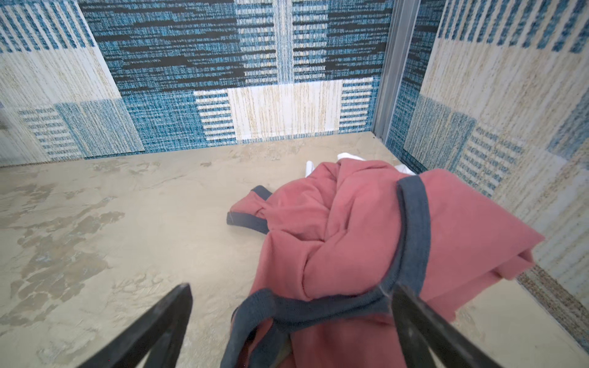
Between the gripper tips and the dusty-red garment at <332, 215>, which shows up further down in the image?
the gripper tips

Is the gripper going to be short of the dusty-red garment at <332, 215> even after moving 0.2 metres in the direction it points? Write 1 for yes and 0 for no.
0

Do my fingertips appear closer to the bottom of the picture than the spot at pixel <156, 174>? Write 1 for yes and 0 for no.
1

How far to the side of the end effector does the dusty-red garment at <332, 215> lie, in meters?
0.037 right

